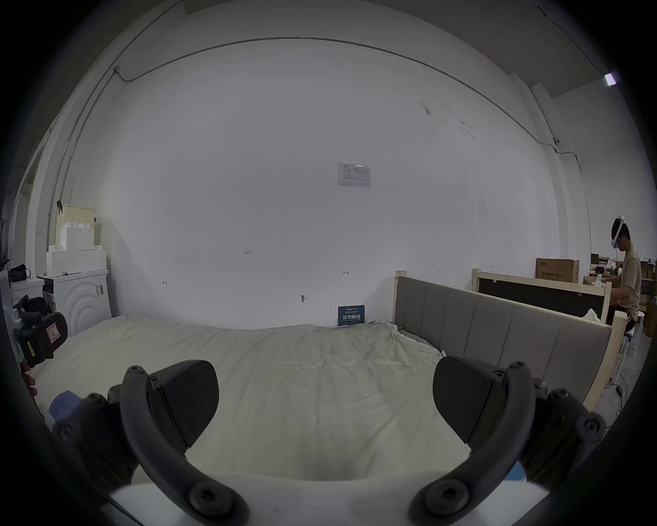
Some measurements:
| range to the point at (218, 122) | 39.6 inches |
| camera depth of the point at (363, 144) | 46.9 inches |
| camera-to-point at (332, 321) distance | 47.8 inches |
